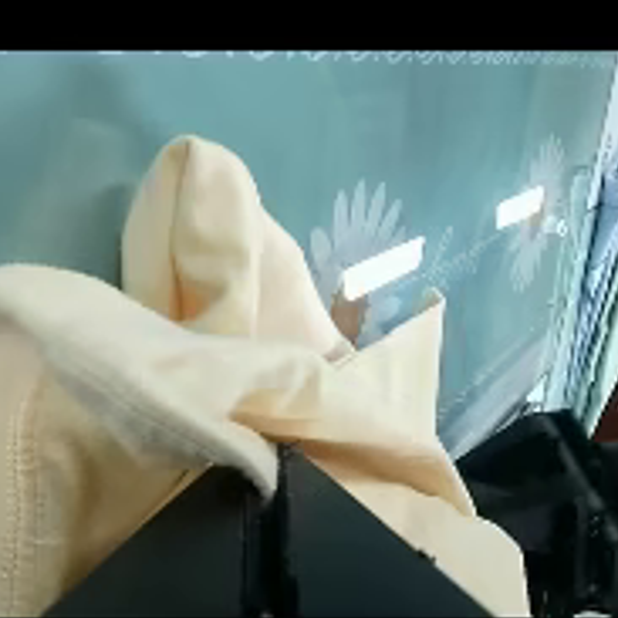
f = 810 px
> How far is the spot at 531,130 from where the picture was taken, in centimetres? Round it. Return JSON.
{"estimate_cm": 58}
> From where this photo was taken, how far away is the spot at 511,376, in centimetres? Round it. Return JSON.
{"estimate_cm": 68}
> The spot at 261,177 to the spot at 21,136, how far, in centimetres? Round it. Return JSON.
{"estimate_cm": 11}
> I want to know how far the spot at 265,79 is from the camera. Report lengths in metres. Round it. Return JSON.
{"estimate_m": 0.28}
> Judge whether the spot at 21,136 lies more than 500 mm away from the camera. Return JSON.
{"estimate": false}
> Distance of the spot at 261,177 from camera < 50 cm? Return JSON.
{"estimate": true}
